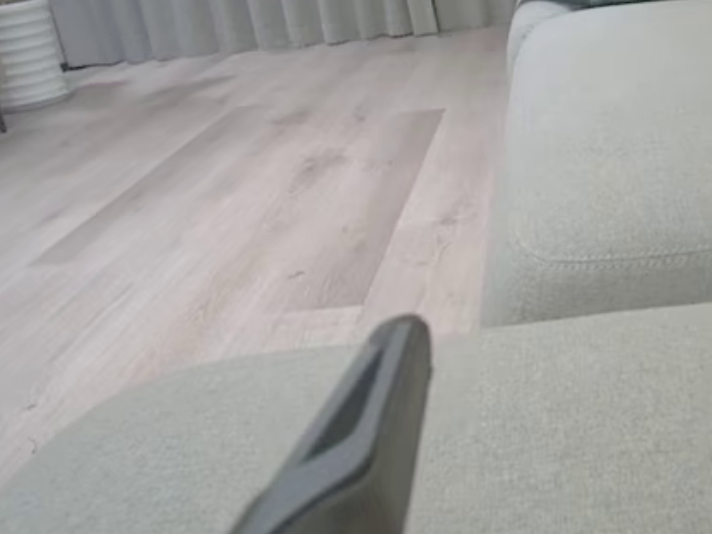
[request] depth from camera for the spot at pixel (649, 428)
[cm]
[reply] 34.4
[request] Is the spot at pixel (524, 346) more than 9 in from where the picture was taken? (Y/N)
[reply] Y
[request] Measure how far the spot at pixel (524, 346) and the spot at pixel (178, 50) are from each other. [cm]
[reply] 380.6
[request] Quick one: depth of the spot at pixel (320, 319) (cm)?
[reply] 137.5
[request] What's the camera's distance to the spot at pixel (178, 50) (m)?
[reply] 4.025
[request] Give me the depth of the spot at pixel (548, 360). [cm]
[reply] 42.8
